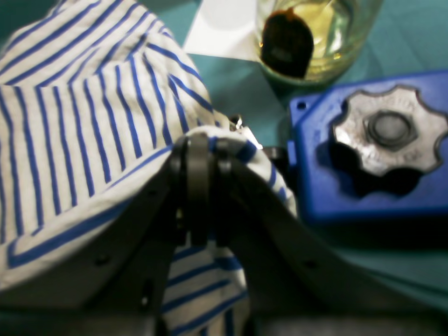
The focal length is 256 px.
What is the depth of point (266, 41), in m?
0.210
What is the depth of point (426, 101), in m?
0.171
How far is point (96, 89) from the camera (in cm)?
26.3
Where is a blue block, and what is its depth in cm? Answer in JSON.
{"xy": [388, 144], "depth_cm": 15.0}
